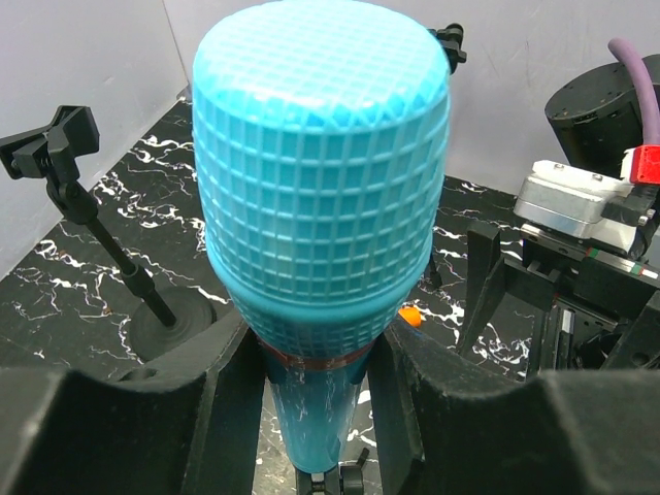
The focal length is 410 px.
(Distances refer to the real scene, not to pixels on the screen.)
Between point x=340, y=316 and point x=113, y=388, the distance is 0.045 m.
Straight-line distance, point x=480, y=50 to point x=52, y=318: 0.666 m.
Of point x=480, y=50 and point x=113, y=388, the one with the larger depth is point x=480, y=50.
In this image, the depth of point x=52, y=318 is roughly 0.534 m.
